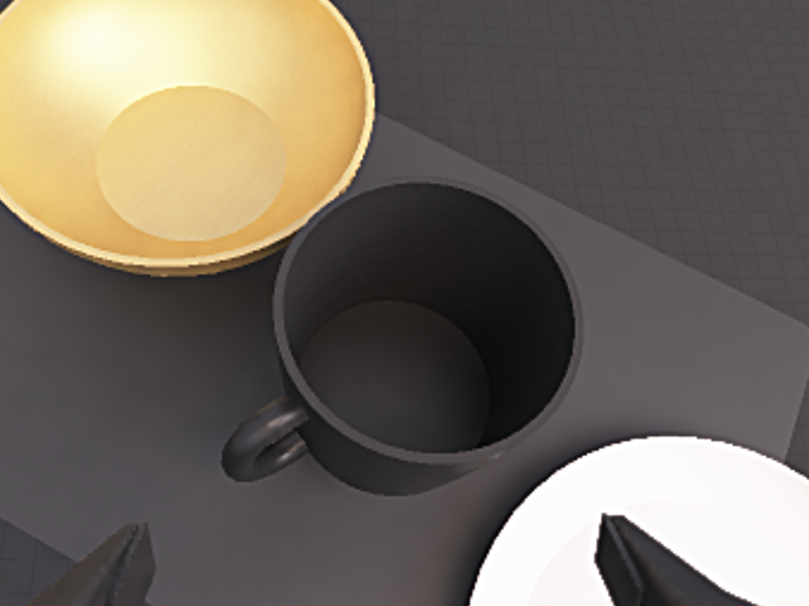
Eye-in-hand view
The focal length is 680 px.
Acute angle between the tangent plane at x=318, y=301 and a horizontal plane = 86 degrees
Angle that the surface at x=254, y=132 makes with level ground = 0 degrees
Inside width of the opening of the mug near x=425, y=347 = 0.088 m
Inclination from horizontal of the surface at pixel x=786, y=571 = 0 degrees
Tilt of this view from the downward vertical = 26 degrees
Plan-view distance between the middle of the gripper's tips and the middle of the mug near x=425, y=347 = 0.076 m
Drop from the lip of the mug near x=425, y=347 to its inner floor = 0.082 m
